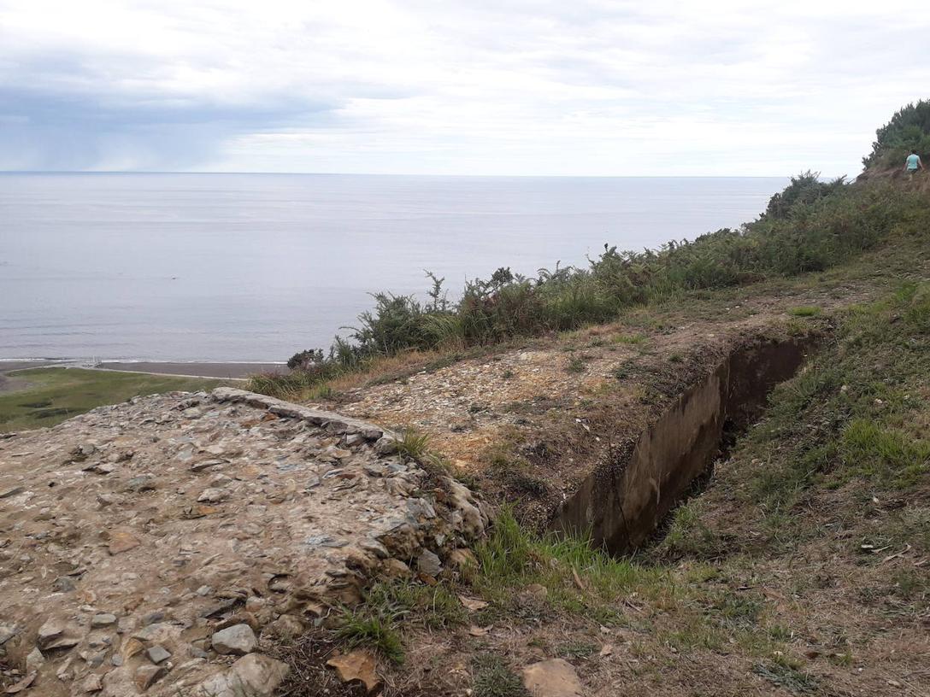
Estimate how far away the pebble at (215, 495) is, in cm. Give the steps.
Edges: (198, 495), (228, 495)
Physical span ≈ 16.5 cm
Span in the image = 228 - 198 = 30 px
Focal length ≈ 750 px
Distance = focal length * physical span / span in the image = 750 * 16.5 / 30 = 412.5 cm
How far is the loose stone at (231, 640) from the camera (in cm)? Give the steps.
Edges: (210, 640), (257, 640)
Physical span ≈ 18.6 cm
Span in the image = 257 - 210 = 47 px
Distance = focal length * physical span / span in the image = 750 * 18.6 / 47 = 296.8 cm
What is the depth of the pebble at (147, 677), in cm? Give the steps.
Edges: (138, 688), (162, 667)
Physical span ≈ 11.9 cm
Span in the image = sqrt((162 - 138)^2 + (688 - 667)^2) = 32 px
Distance = focal length * physical span / span in the image = 750 * 11.9 / 32 = 278.9 cm
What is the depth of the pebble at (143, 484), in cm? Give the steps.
Edges: (125, 487), (156, 482)
Physical span ≈ 18.3 cm
Span in the image = sqrt((156 - 125)^2 + (487 - 482)^2) = 31 px
Distance = focal length * physical span / span in the image = 750 * 18.3 / 31 = 442.7 cm
